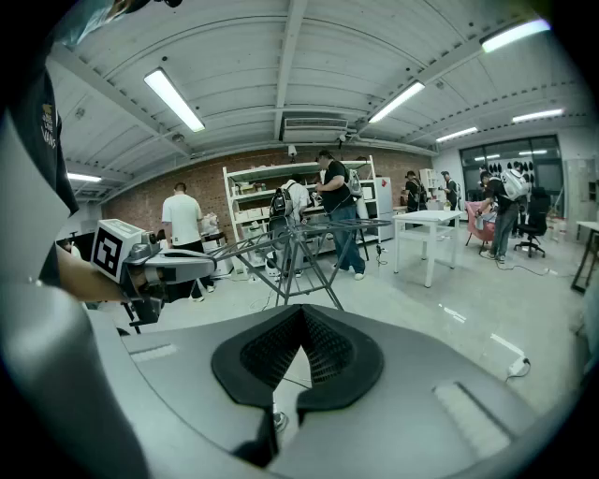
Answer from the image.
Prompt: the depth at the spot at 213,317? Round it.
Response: roughly 137cm

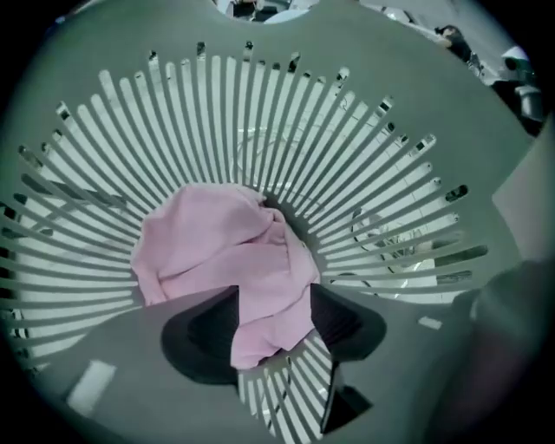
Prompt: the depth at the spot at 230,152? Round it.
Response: roughly 30cm

